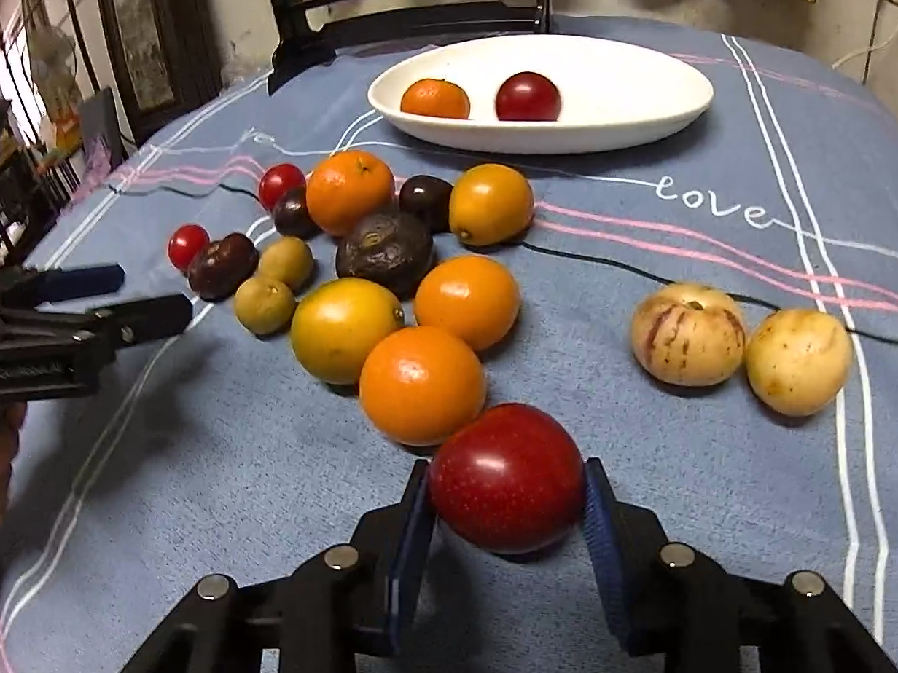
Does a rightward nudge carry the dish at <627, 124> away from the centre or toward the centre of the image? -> away from the centre
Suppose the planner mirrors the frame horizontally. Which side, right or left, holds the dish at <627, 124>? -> left
